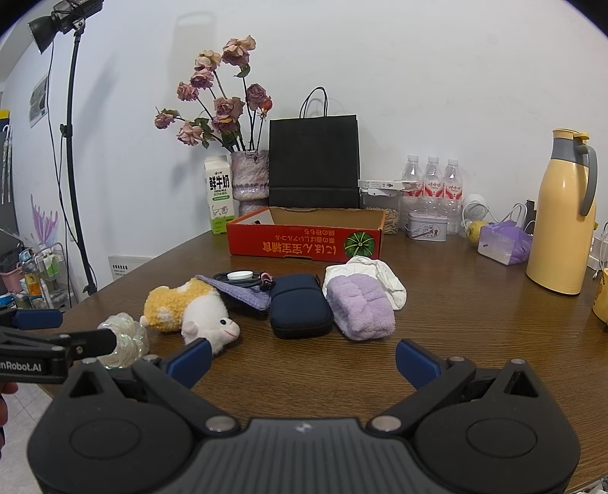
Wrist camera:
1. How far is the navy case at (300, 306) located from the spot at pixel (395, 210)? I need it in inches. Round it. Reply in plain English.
The segment joining the navy case at (300, 306) and the spot at pixel (395, 210) has a length of 20 inches.
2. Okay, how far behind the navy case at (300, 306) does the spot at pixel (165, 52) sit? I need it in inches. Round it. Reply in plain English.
From the camera, the spot at pixel (165, 52) is more distant than the navy case at (300, 306) by 17 inches.
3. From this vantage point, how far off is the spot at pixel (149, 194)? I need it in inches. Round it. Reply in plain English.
The range from the camera to the spot at pixel (149, 194) is 40 inches.
